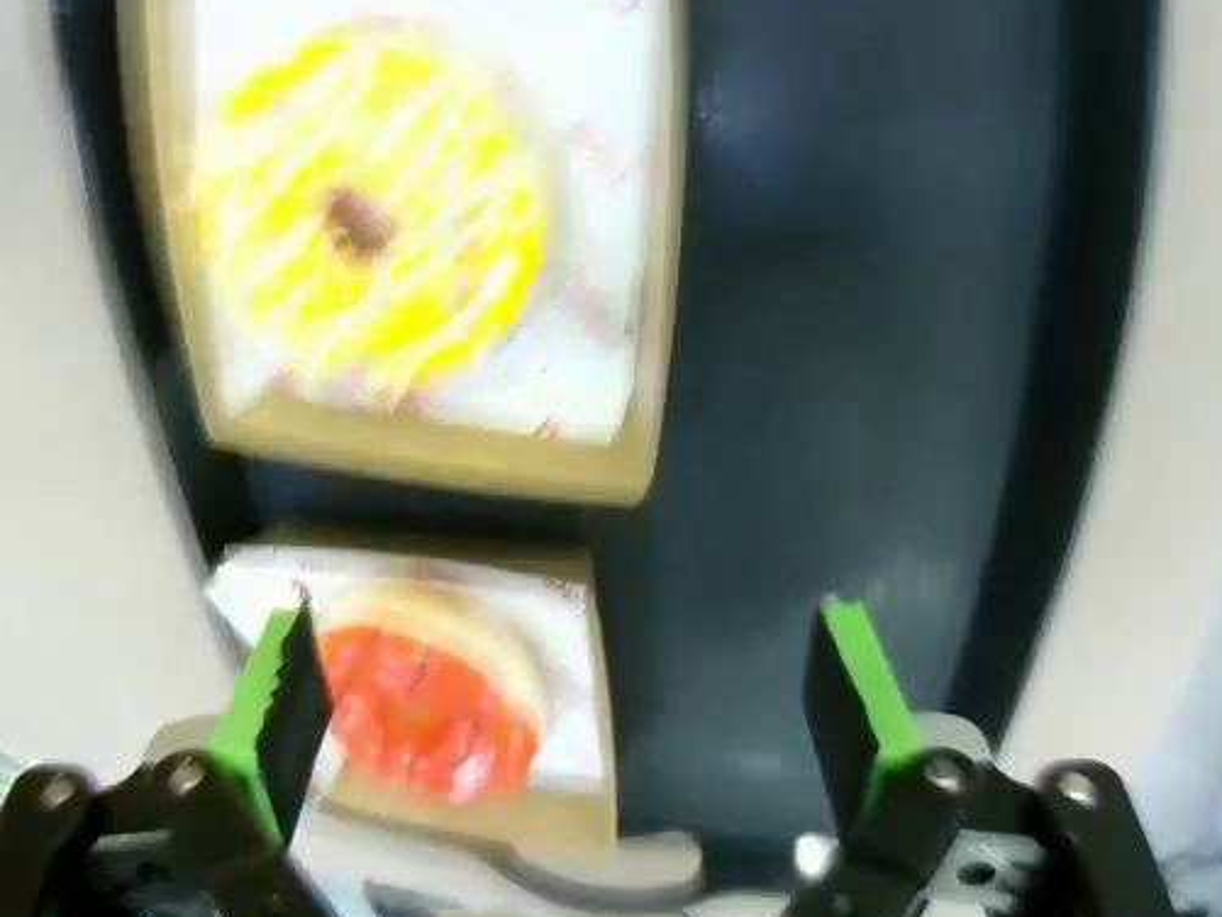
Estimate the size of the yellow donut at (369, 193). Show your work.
Physical size ~ 9.0 cm
Edges: (278, 64), (464, 367)
Size in pixels = sqrt((464 - 278)**2 + (367 - 64)**2) = 356 px
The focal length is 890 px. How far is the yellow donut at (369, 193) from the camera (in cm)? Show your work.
Distance from the camera = focal length * physical size / size in pixels = 890 * 9.0 / 356 = 22.5 cm
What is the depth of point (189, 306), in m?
0.24
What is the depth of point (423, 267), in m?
0.21
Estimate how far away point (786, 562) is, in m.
0.27
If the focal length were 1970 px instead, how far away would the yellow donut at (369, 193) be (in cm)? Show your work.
Distance from the camera = focal length * physical size / size in pixels = 1970 * 9.0 / 356 = 49.8 cm
